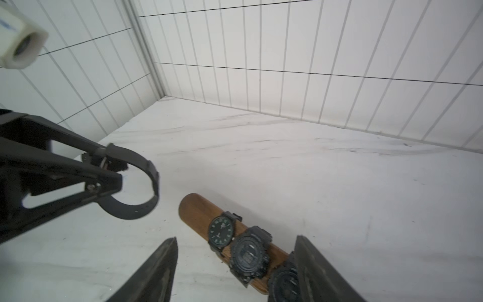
Input: Tell me how far the end effector's fingertips are from the chunky watch near [222, 225].
A. 6.9 in
B. 4.9 in
C. 3.4 in
Output: A.
